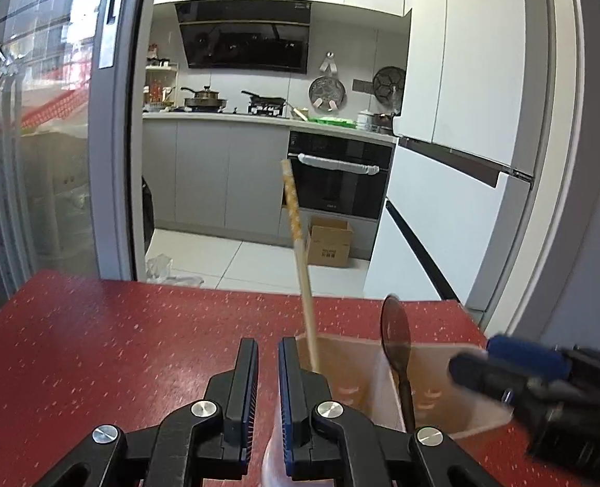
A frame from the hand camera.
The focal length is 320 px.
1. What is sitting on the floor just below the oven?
A cardboard box
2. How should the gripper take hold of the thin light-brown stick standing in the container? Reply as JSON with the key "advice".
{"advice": "Close the jaws gently around the middle of the stick, then lift it straight up so it clears the container without tipping it."}
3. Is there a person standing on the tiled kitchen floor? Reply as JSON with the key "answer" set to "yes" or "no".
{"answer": "no"}
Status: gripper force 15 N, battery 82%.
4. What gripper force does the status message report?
The reported gripper force is 15 N.
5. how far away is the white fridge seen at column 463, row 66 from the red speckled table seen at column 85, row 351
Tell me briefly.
About 94 cm.
